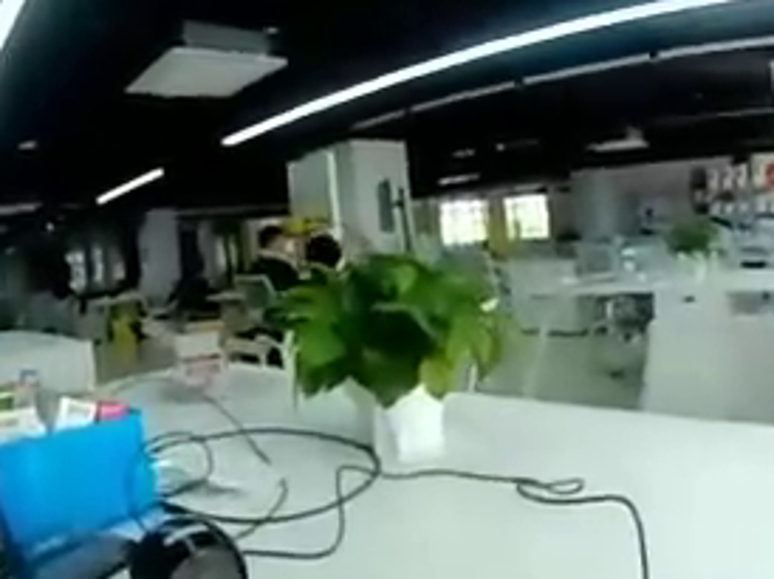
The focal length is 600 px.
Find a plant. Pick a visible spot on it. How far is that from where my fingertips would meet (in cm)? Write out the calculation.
Where the fingertips would meet: at (419, 566), depth ≈ 12.8 cm
Plant: at (394, 323), depth ≈ 81.8 cm
Ahead = object depth − fingertip depth = 81.8 − 12.8 = 69.0 cm
Right of the fingertips ≈ 2.2 cm
Down from the fingertips ≈ -5.3 cm
Straight-line distance = √(ahead² + right² + down²) = √(69.0² + 2.2² + (-5.3)²) = 69.2 cm
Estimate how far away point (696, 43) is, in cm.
391.5
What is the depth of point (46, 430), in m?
0.638
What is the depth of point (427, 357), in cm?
82.0
